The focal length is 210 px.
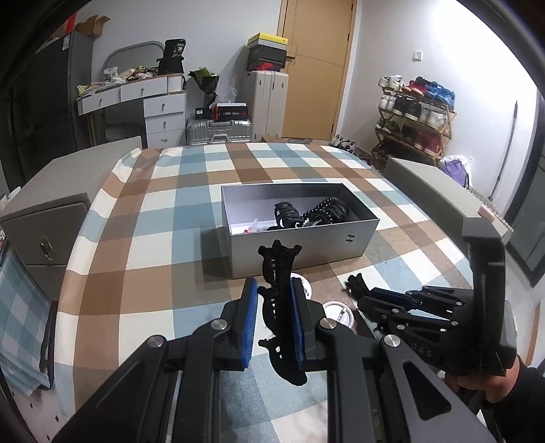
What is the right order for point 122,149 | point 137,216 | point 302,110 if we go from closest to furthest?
point 137,216
point 122,149
point 302,110

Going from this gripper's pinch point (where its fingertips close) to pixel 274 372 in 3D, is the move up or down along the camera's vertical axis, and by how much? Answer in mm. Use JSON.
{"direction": "down", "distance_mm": 86}

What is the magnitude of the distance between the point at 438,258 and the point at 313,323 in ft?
1.151

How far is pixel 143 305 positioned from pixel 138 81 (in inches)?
66.36

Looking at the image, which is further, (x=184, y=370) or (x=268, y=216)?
(x=268, y=216)

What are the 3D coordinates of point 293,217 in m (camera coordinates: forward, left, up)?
(0.255, -0.025, 0.019)

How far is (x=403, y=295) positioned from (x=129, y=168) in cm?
56.7

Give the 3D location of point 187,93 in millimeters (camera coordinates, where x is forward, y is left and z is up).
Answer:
(1518, 796, 1293)

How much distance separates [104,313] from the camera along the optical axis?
16.0 centimetres

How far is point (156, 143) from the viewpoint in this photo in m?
1.413

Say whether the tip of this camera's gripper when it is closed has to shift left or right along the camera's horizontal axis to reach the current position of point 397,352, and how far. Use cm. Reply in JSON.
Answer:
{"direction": "right", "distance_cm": 4.5}

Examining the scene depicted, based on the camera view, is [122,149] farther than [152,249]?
Yes

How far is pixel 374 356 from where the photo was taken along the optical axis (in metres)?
0.062

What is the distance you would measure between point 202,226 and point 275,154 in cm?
34.7

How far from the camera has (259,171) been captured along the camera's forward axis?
45.0 cm

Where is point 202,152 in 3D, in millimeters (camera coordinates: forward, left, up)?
(518, 192, 220)

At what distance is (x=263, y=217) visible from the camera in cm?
30.2

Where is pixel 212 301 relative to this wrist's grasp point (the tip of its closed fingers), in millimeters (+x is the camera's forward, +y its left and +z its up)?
(71, 62, -35)

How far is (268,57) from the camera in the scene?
128.4 cm

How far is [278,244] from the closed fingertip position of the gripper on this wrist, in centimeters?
2.9

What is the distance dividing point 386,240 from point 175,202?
361 millimetres

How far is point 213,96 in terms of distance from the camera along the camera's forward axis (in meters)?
1.547

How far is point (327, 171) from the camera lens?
1.628ft

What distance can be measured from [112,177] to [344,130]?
8.516 feet

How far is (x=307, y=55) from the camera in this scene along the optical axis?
1.626m

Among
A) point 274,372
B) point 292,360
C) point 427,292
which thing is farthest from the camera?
point 427,292

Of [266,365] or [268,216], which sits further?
[268,216]
